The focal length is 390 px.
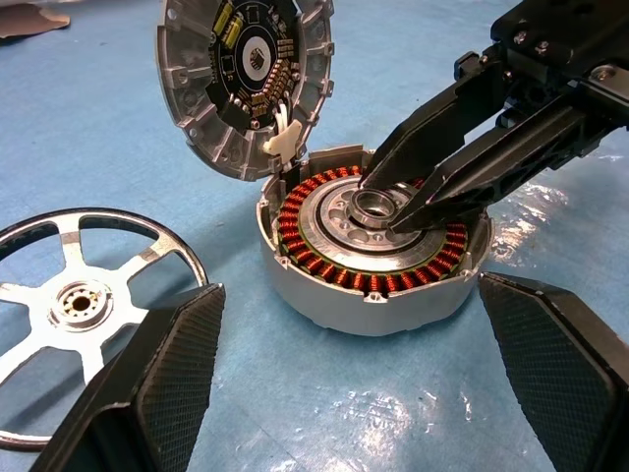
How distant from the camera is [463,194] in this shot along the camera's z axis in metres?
0.137

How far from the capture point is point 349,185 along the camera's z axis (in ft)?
0.568

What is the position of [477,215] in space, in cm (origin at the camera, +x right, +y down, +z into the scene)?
(6.7, -1.0, 15.8)

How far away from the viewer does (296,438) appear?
12.8 centimetres

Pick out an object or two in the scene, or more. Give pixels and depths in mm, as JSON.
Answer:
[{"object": "motor housing", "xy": [372, 246], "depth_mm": 148}]

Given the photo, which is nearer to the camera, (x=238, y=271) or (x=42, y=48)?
(x=238, y=271)

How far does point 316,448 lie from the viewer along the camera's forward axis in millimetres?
126

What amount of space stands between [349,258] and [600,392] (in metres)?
0.092

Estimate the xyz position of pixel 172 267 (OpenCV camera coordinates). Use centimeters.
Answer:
(-6.3, 1.3, 17.4)

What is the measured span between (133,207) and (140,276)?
1.96 inches

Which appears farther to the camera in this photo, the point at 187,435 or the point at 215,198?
the point at 215,198

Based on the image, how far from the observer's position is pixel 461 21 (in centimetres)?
42.6

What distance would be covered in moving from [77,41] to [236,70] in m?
0.304

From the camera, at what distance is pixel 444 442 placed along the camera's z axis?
5.05 inches

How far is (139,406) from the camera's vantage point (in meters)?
0.061

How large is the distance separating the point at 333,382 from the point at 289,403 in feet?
0.058

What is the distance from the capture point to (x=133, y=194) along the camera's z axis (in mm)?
210

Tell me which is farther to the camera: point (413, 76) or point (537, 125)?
point (413, 76)
